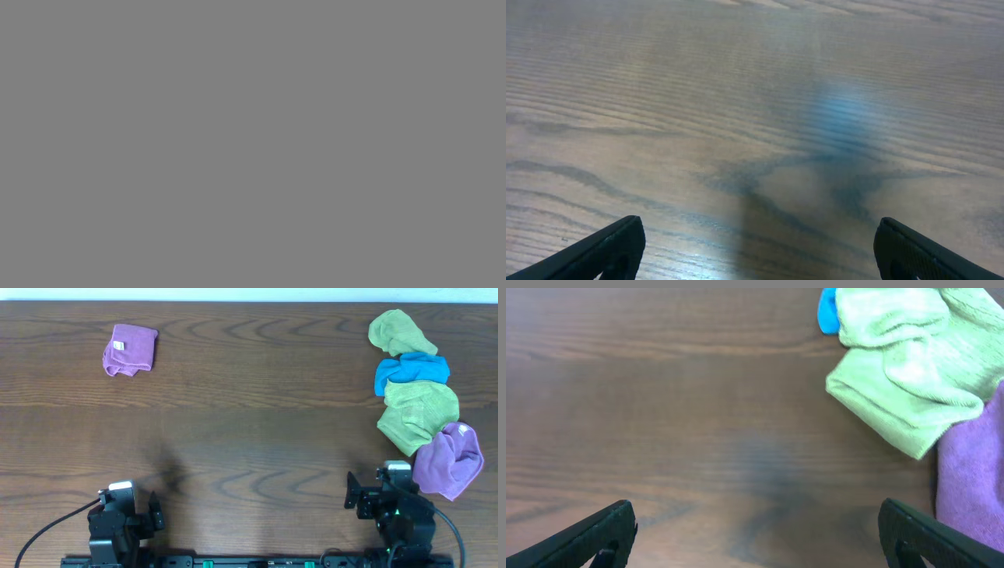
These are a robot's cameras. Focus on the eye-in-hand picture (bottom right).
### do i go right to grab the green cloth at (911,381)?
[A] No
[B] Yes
B

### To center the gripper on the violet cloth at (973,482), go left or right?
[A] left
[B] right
B

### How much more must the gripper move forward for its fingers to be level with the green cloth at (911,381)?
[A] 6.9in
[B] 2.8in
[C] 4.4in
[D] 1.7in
A

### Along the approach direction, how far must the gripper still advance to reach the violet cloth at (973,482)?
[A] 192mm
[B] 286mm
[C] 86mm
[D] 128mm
C

